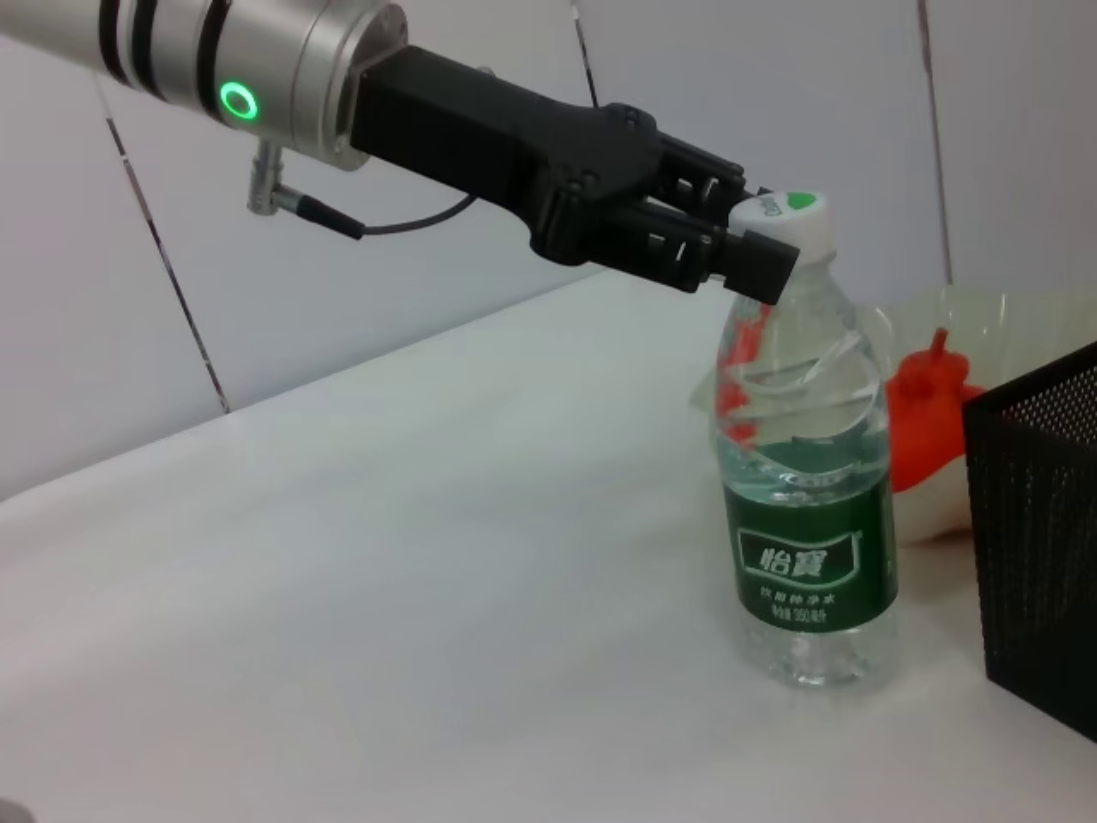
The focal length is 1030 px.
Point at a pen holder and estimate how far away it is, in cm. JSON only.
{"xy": [1031, 429], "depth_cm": 31.2}
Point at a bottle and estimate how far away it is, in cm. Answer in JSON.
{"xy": [801, 398], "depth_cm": 33.6}
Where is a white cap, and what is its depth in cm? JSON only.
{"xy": [794, 218], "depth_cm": 32.2}
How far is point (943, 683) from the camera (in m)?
0.383
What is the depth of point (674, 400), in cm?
68.2
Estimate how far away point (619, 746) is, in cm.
39.4
